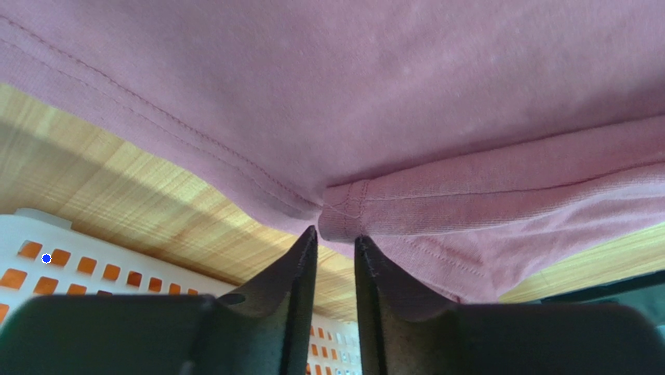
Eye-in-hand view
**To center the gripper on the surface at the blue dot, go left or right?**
Left.

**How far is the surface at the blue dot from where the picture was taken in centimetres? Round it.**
Approx. 14 cm.

